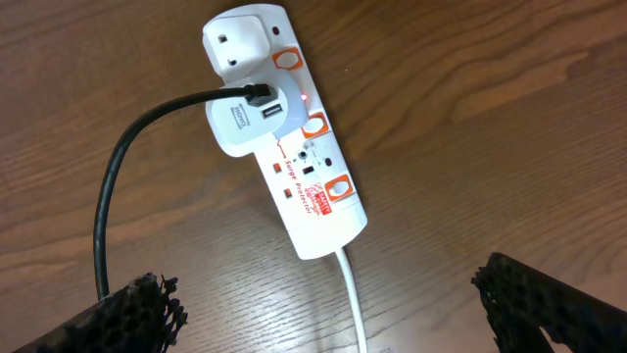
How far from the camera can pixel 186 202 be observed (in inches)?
11.21

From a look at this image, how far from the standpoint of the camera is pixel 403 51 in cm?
26.7

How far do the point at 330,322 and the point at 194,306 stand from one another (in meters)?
0.13

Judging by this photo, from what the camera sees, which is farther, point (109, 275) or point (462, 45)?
point (109, 275)

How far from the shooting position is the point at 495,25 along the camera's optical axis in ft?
0.86

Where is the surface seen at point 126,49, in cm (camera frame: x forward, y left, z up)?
(26.8, 15.6, 10.7)

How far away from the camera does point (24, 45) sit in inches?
10.57

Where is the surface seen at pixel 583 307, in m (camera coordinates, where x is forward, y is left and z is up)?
(0.064, -0.056, -0.027)

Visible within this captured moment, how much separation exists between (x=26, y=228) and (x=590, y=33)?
52.3cm

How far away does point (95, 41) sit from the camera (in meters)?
0.27

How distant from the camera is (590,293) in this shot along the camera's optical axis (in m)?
0.29

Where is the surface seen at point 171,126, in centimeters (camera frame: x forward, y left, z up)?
(27.6, 12.1, 4.2)

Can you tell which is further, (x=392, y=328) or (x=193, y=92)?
(x=392, y=328)

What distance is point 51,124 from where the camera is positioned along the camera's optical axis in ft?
0.91

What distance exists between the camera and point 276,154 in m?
0.25

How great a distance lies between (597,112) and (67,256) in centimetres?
49.1

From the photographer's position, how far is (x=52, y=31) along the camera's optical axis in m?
0.27

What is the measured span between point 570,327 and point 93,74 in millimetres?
338

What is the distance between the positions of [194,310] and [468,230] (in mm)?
264

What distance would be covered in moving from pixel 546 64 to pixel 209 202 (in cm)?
31.4
